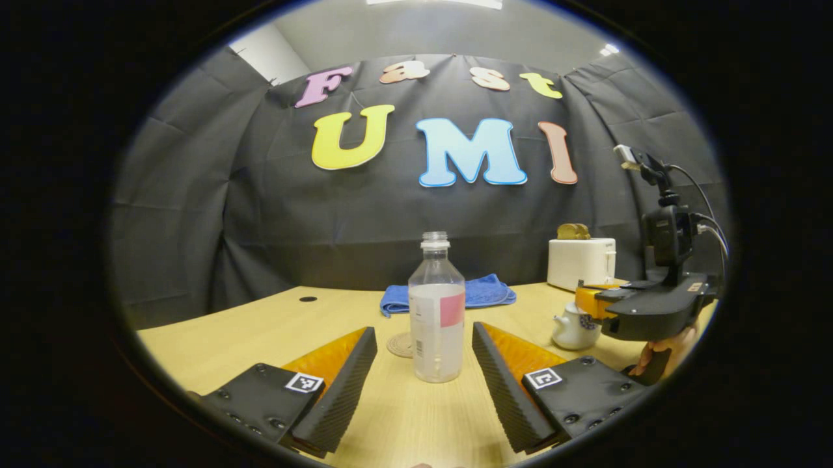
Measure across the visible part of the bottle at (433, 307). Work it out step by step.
Physical size ≈ 5.9 cm
Edges: (409, 307), (464, 307)
Apparent size = 464 - 409 = 55 px
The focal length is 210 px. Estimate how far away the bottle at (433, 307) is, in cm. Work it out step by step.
Depth = focal length · physical size / apparent size = 210 · 5.9 / 55 = 22.5 cm
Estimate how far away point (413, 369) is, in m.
0.23
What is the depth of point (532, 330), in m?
0.31
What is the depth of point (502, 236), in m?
0.64
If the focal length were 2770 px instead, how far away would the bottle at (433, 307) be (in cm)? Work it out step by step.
Depth = focal length · physical size / apparent size = 2770 · 5.9 / 55 = 297.1 cm
